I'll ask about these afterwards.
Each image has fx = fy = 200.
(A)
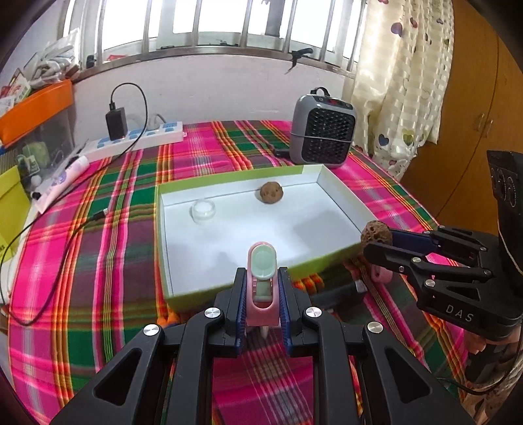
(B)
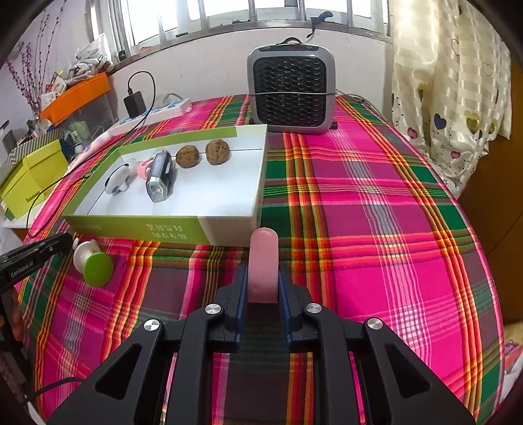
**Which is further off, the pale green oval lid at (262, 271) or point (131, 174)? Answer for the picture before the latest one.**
point (131, 174)

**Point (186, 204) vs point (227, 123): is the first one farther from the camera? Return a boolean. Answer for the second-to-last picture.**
false

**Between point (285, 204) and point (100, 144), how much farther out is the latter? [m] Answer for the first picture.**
0.044 m

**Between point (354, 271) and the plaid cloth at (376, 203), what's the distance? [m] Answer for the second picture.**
0.079 m

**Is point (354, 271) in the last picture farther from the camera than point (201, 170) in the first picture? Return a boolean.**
false

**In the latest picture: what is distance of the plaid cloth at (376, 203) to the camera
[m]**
0.170 m

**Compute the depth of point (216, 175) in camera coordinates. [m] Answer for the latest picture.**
0.216 m

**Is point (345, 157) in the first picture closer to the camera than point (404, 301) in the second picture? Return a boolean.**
false

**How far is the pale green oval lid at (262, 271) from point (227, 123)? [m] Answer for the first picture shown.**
0.477 m

